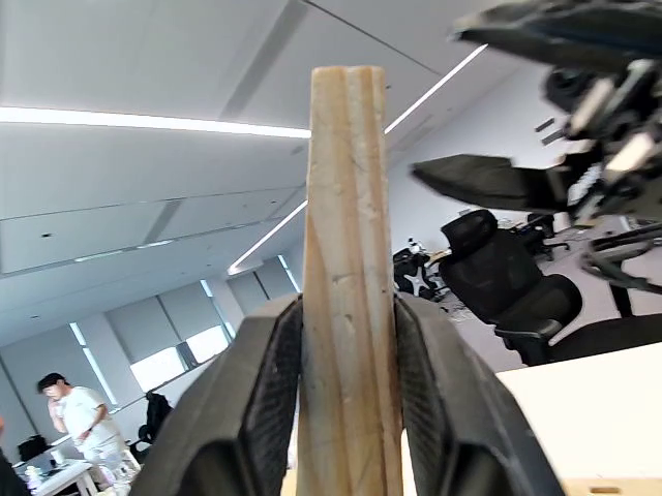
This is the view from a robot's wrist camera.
Q: With the spot at 300,401 as zero, what's the depth of the spot at 497,180?
A. 6.9 cm B. 4.0 cm
A: A. 6.9 cm
Q: What's the camera depth reading for the spot at 327,397?
A. 33.1 cm B. 8.2 cm C. 20.8 cm D. 13.1 cm
A: B. 8.2 cm
Q: Not the pixel distance, the real one: how far is the spot at 300,401 from the spot at 327,397? Use cm.
A: 0.7 cm.
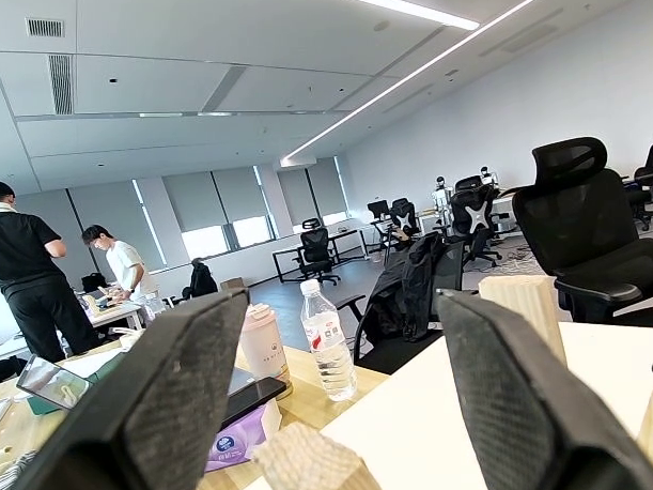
Q: What's the camera depth reading for the spot at 486,461?
A. 7.2 cm B. 13.8 cm
A: A. 7.2 cm
Q: Not the pixel distance, the real one: how far is the spot at 188,462 from the spot at 490,399?
A. 6.5 cm B. 9.2 cm C. 12.9 cm D. 4.6 cm
A: A. 6.5 cm
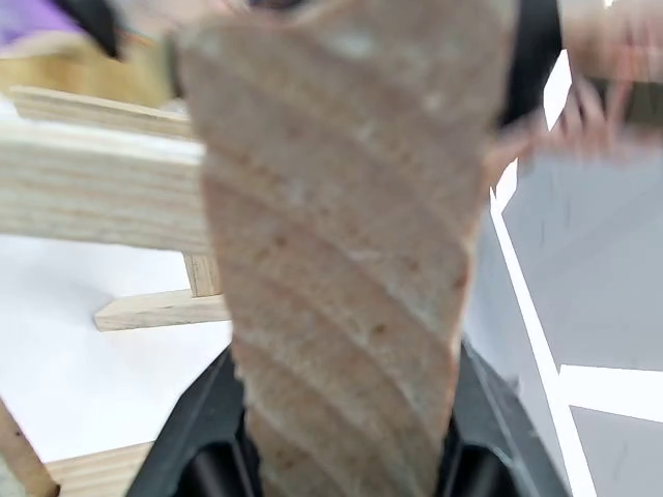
Q: What's the camera depth reading for the spot at 228,156?
A. 2.3 cm B. 4.7 cm
A: B. 4.7 cm
Q: Not the pixel distance, the real one: how far is the spot at 286,476 from the spot at 419,106?
A. 4.6 cm B. 6.8 cm
A: B. 6.8 cm
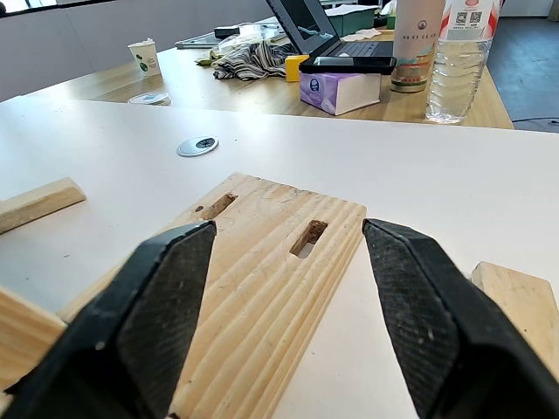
Q: What's the camera depth reading for the spot at 189,133?
A. 24.7 cm B. 41.6 cm
A: B. 41.6 cm
Q: Not the pixel distance, the real one: how far is the spot at 465,129 from the spot at 233,297?
A. 22.1 cm B. 35.4 cm
A: B. 35.4 cm
